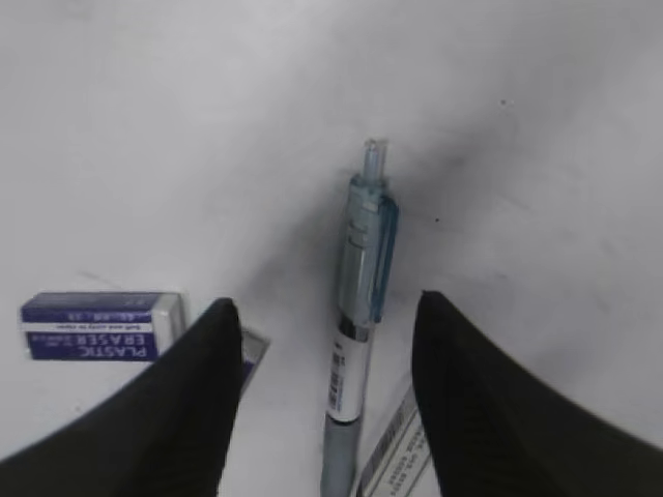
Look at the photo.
how much distance between gripper fingers and the pen at x=357, y=269
Tell me briefly. Answer: Estimated at 0.033 m.
